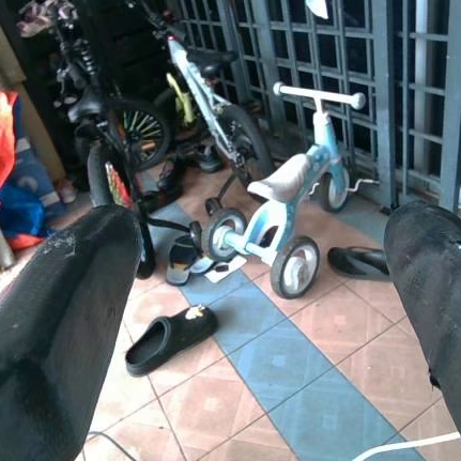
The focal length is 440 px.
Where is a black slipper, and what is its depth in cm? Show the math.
Position in the image: (166, 336)
Opposite edges: (125, 362), (211, 310)
Span in the image = sqrt((211 - 125)^2 + (362 - 310)^2) = 100 px
Real span: about 25.4 cm
Distance = focal length * real span / span in the image = 440 * 25.4 / 100 = 111.8 cm
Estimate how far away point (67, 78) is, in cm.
146.1
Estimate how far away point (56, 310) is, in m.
0.063
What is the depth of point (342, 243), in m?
1.328
